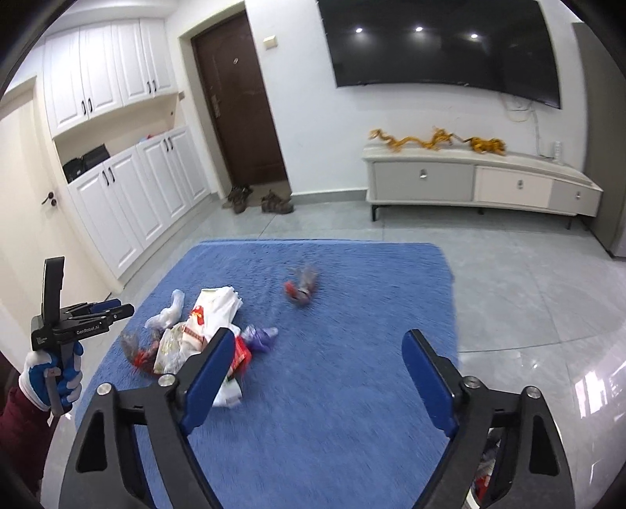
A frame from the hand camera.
Tell me how far into the scene the point at [404, 251] sits, measured from the camera. Give it in m.
0.41 m.

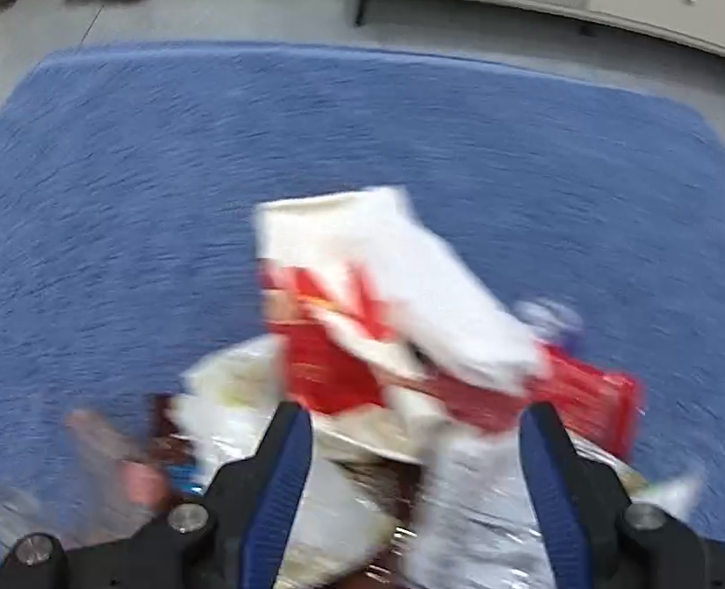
Tell me how far into the scene the point at [197, 451] sits, measured from the camera. Give it in m.
0.19 m.

